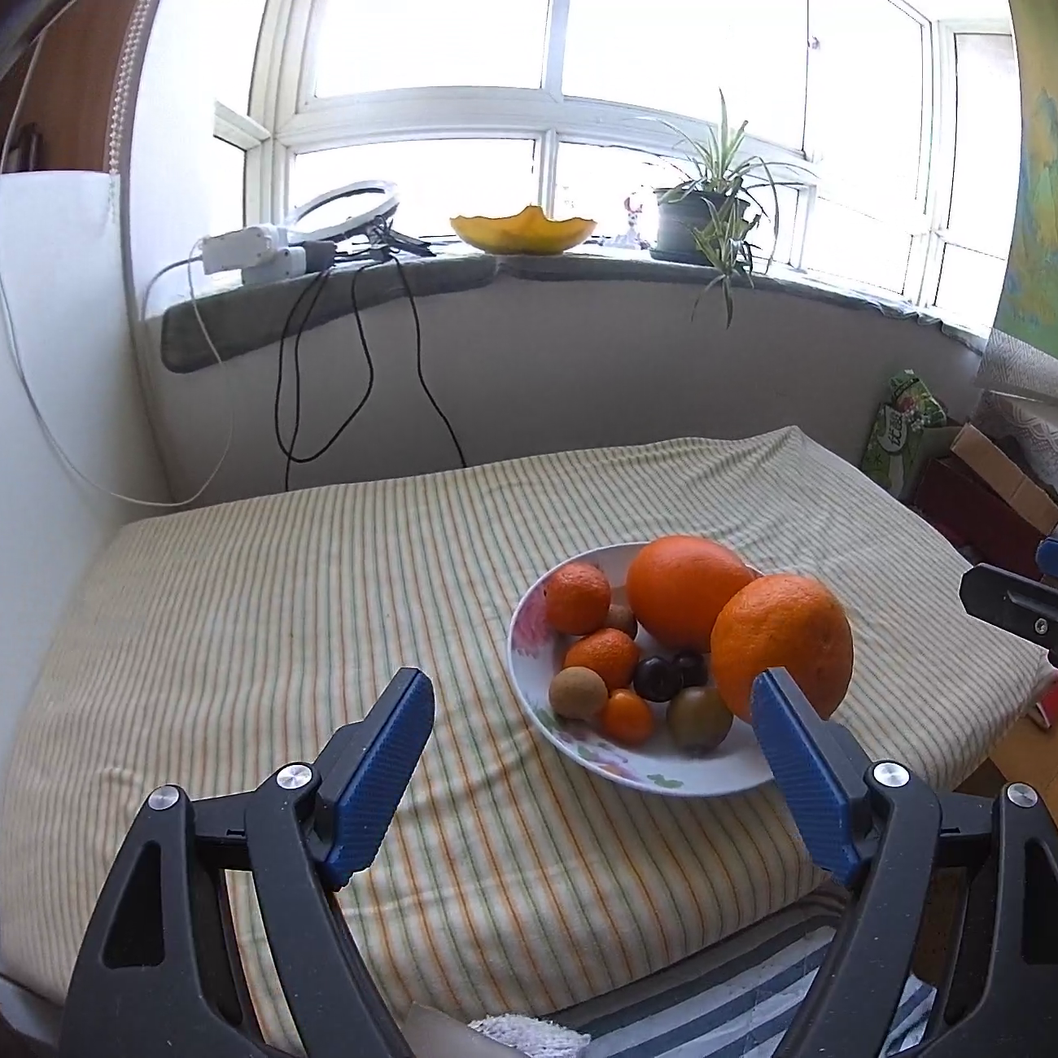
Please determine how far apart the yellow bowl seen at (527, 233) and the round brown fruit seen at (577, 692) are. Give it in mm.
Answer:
514 millimeters.
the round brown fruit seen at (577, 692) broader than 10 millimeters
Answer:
Yes.
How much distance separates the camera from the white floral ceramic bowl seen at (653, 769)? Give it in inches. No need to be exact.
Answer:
8 inches.
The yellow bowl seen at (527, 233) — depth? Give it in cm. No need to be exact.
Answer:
50 centimeters.
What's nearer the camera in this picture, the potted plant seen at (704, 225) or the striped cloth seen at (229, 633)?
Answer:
The striped cloth.
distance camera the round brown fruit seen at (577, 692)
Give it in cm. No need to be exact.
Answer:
22 centimeters.
